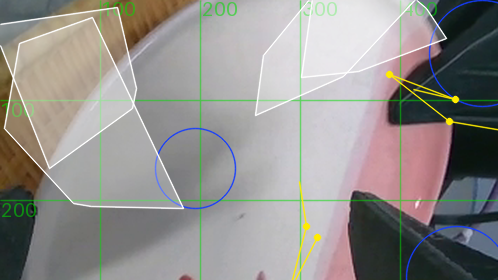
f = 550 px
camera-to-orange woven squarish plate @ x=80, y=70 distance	21.5 cm
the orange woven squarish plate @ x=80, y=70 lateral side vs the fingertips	left
